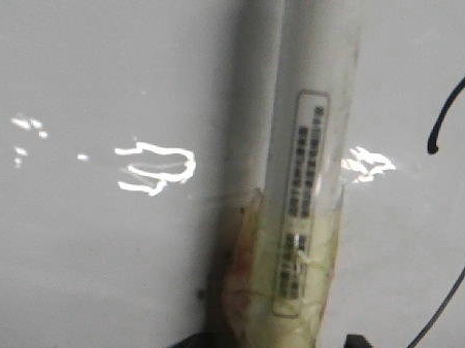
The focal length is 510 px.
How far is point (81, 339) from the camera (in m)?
0.10
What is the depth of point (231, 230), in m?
0.12
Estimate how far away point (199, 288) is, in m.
0.12
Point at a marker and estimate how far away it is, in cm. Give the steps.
Position in the image: (295, 246)
Edge pixels: (254, 239), (335, 252)
Apparent size = sqrt((335 - 254)**2 + (252 - 239)**2) = 82 px
Real size ~ 1.6 cm
Depth = focal length * real size / apparent size = 510 * 1.6 / 82 = 10.0 cm
